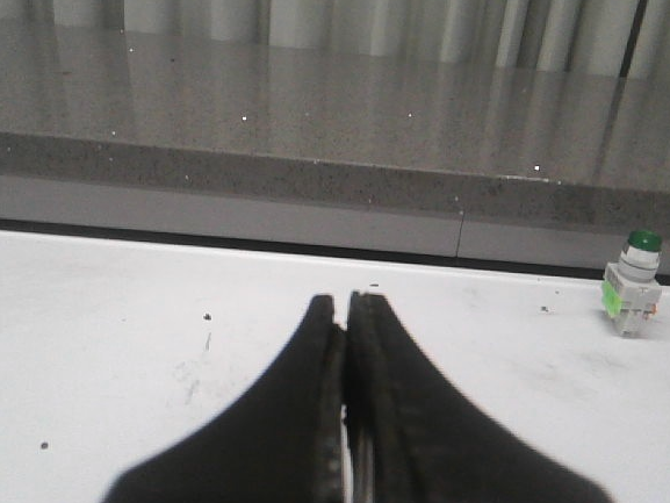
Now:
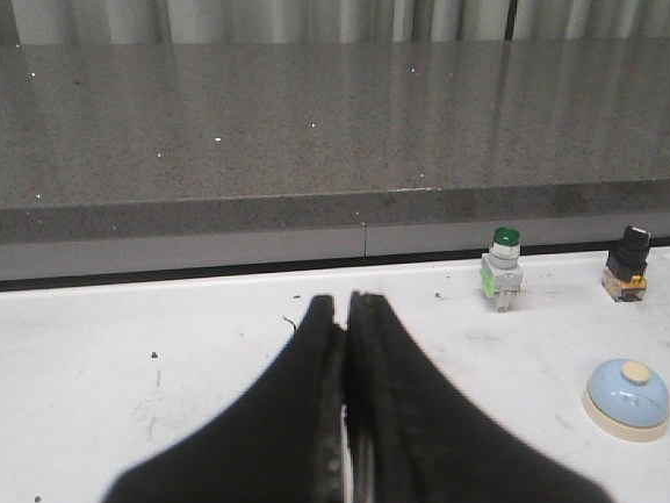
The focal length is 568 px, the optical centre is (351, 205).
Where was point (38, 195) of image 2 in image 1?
[114, 132]
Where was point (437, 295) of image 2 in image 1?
[543, 309]
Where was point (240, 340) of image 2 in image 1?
hidden
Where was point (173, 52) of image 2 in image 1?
[269, 51]
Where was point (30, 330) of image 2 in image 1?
[78, 272]
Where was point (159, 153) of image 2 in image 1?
[244, 117]
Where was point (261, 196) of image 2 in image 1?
[351, 164]
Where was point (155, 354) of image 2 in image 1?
[208, 316]
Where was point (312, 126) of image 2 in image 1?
[409, 115]
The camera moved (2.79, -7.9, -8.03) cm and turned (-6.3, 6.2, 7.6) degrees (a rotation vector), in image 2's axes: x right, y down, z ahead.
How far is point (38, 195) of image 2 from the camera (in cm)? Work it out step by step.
In image 1: (114, 132)
Lens distortion: small
Corrected for the turn = (114, 132) rotated by (6.3, -6.2, -7.6) degrees = (20, 101)
Parallax in y = 101 - 195 = -94 px
Pixels from centre = 101 - 205 = -104 px
Depth = (focal length · move down - pixels from centre · move ahead) / parallax = (568 · (-7.9) - (-104) · (-8.03)) / (-94) = (-4487.2 - 835.12) / (-94) = -5322.32 / (-94) = 56.6 cm
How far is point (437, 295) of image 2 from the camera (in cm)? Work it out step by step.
In image 1: (543, 309)
Lens distortion: small
Corrected for the turn = (543, 309) rotated by (6.3, -6.2, -7.6) degrees = (482, 222)
Parallax in y = 222 - 295 = -73 px
Pixels from centre = 222 - 205 = 17 px
Depth = (focal length · move down - pixels from centre · move ahead) / parallax = (568 · (-7.9) - 17 · (-8.03)) / (-73) = (-4487.2 - (-136.51)) / (-73) = -4350.69 / (-73) = 59.6 cm
